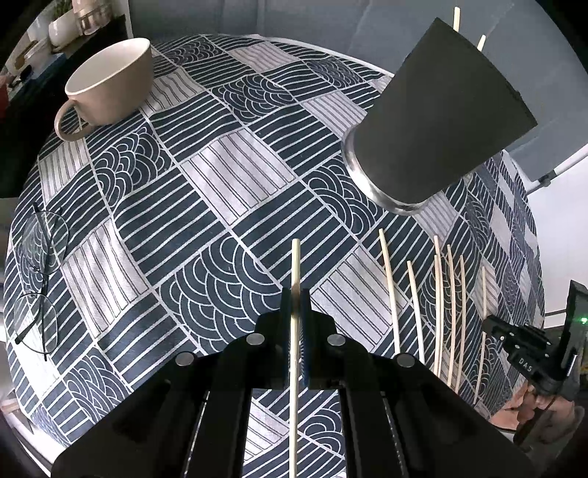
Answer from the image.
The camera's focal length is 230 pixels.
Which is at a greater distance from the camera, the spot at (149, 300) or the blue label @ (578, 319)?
No blue label in view
Which of these two is further from the camera: the spot at (193, 90), the spot at (213, 234)?
spot at (193, 90)
How far does the camera sit from the black cup @ (441, 121) (m)? Just the number.
0.110
Could you work out the distance between the spot at (256, 205) and the spot at (197, 186) (m)? Just the number.
0.051
Camera-to-tablecloth @ (220, 183) range (m)? Just the number.
0.171
